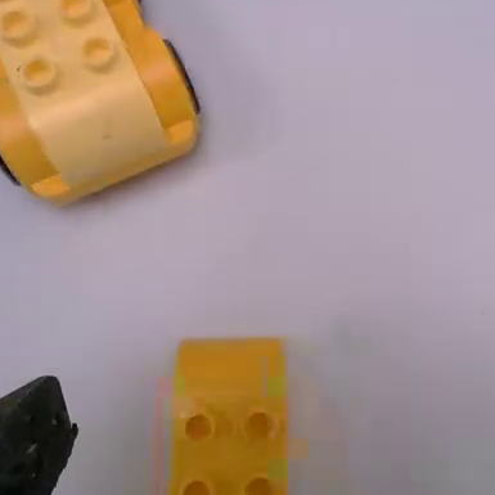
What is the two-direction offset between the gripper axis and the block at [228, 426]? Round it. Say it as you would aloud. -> two centimetres left, then three centimetres down
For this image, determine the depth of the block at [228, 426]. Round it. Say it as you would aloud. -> thirteen centimetres
